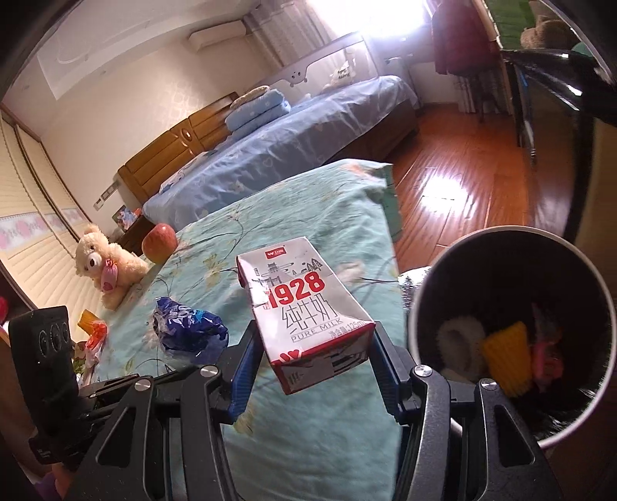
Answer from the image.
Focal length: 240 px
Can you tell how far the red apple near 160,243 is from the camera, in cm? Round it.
44
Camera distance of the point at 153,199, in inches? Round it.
69
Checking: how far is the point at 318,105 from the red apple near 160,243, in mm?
959
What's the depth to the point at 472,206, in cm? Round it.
84
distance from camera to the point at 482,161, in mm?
1007
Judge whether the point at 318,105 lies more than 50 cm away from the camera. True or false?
true
